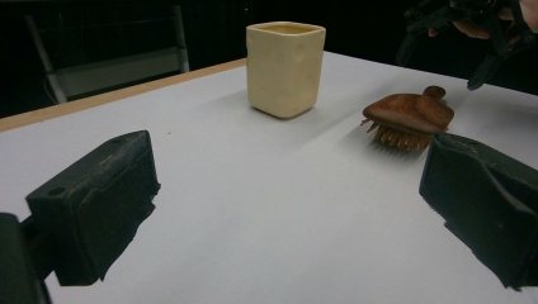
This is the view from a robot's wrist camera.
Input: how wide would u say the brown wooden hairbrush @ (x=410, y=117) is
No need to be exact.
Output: ~0.07 m
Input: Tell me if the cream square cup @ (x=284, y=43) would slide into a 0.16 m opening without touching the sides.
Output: Yep
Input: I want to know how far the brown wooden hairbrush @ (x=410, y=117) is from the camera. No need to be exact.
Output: ~0.29 m
